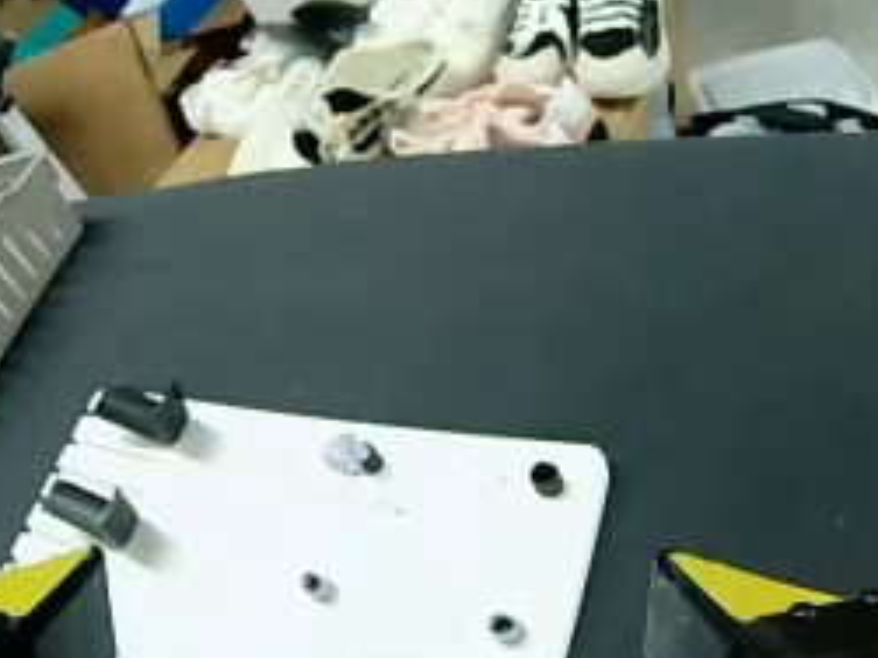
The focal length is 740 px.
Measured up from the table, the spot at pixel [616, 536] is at 0.0 inches.
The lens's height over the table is 10.5 inches.
